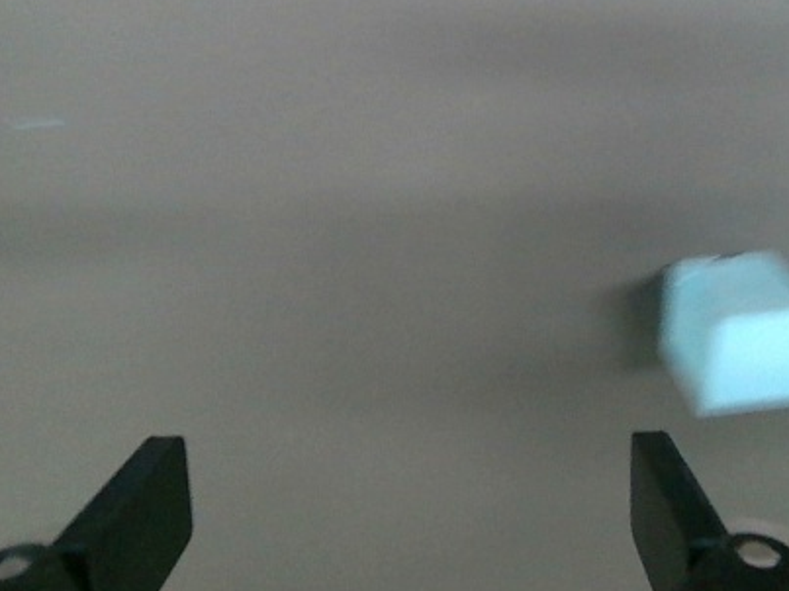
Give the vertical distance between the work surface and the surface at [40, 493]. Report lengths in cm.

0 centimetres.

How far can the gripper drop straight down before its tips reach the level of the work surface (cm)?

24 centimetres.

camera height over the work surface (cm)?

37 centimetres.

